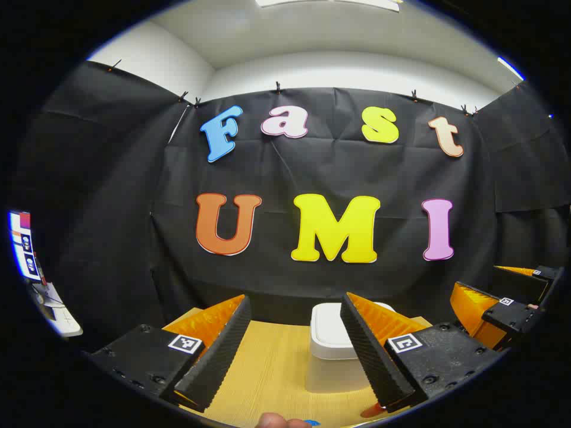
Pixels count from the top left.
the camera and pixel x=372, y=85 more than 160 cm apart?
no
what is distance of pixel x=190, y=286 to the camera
70.4 cm from the camera.
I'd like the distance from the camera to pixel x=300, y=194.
I'd say 72.8 cm.
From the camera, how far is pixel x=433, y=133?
Estimated at 65.4 cm.
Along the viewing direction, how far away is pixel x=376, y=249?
The camera is 66.3 cm from pixel x=376, y=249.
